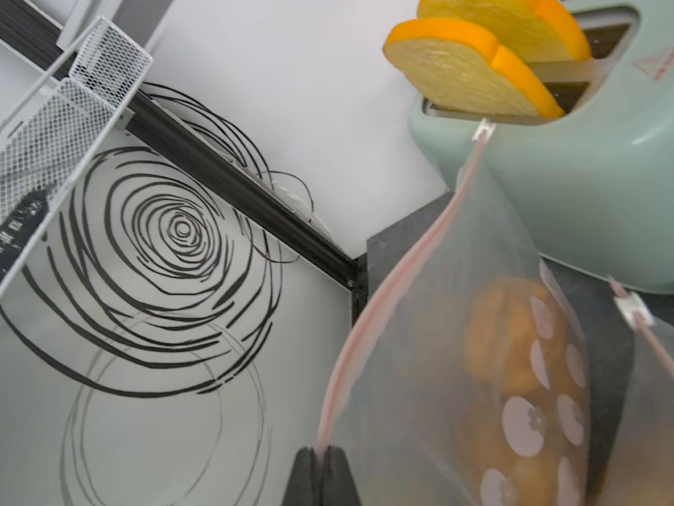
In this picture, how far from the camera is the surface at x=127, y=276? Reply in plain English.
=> The depth of the surface at x=127, y=276 is 35.2 cm.
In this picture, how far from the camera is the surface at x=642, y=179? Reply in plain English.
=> The depth of the surface at x=642, y=179 is 20.9 cm.
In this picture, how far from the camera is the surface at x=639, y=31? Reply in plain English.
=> The depth of the surface at x=639, y=31 is 20.8 cm.
